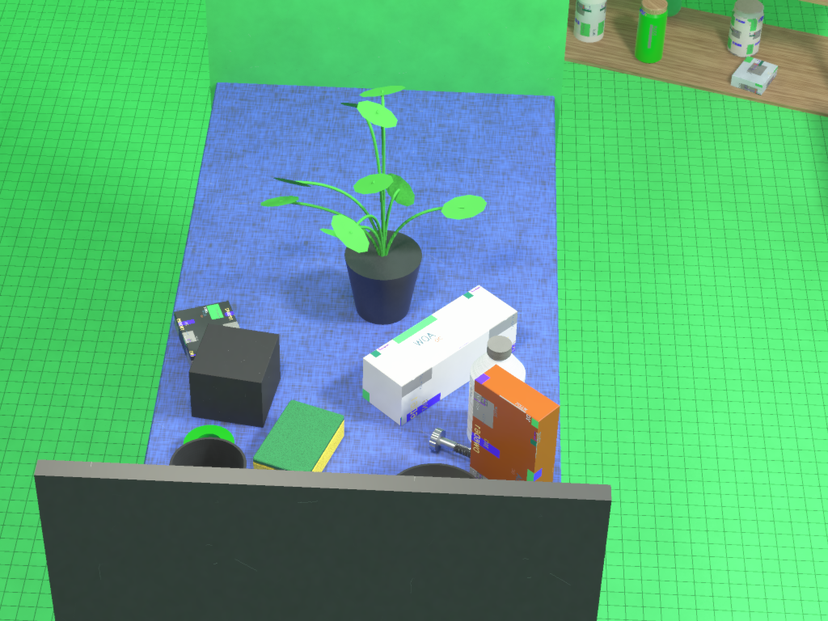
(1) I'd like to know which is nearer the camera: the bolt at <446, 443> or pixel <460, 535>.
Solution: pixel <460, 535>
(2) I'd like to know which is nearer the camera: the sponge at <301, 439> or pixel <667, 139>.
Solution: sponge at <301, 439>
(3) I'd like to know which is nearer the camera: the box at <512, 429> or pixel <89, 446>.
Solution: box at <512, 429>
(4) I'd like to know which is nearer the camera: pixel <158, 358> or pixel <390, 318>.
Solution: pixel <390, 318>
